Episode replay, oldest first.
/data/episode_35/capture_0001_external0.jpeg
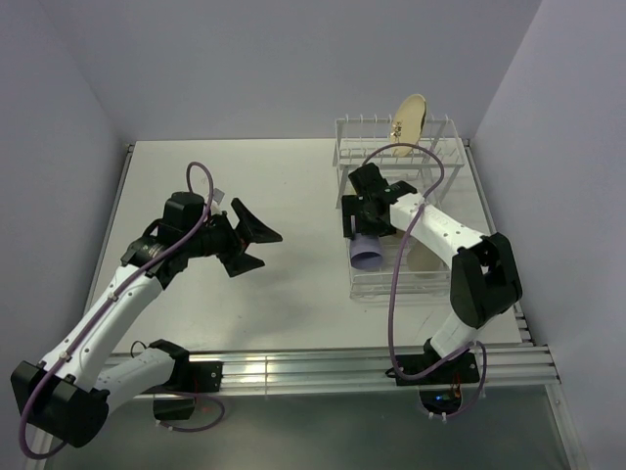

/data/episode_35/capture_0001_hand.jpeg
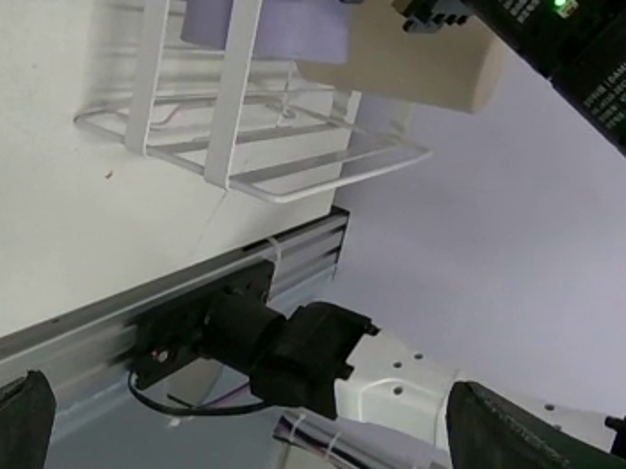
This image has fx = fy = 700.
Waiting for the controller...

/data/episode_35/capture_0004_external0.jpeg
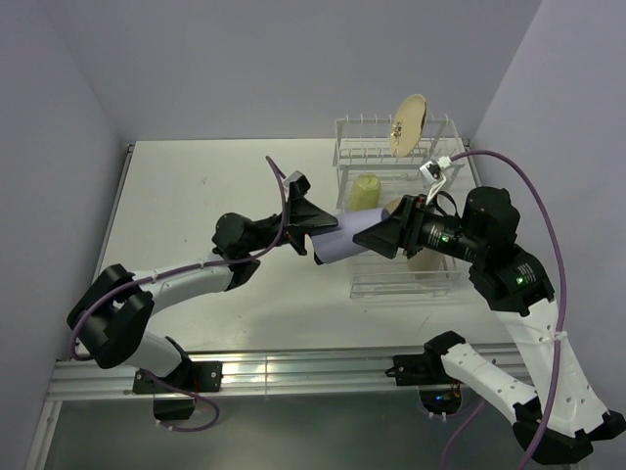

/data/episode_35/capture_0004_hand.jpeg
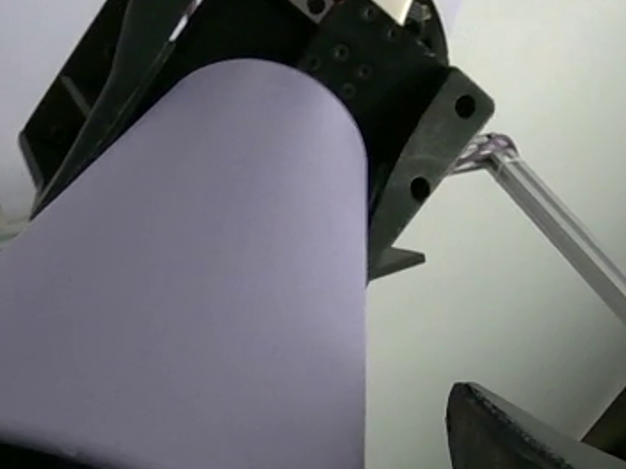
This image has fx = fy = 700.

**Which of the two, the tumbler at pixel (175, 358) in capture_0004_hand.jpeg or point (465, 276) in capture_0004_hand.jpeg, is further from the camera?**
Between point (465, 276) in capture_0004_hand.jpeg and the tumbler at pixel (175, 358) in capture_0004_hand.jpeg, the one that lies farther from the camera is point (465, 276) in capture_0004_hand.jpeg.

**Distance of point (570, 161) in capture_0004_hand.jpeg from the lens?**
In camera coordinates, point (570, 161) in capture_0004_hand.jpeg has a depth of 123.2 cm.

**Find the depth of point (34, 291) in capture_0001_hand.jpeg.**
The depth of point (34, 291) in capture_0001_hand.jpeg is 41.5 cm.

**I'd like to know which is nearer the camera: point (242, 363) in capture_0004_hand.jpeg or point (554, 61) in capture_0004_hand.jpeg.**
Of point (242, 363) in capture_0004_hand.jpeg and point (554, 61) in capture_0004_hand.jpeg, the lower depth value goes to point (242, 363) in capture_0004_hand.jpeg.

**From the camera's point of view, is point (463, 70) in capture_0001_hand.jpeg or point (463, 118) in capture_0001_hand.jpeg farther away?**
Of point (463, 118) in capture_0001_hand.jpeg and point (463, 70) in capture_0001_hand.jpeg, the one sitting further away is point (463, 118) in capture_0001_hand.jpeg.

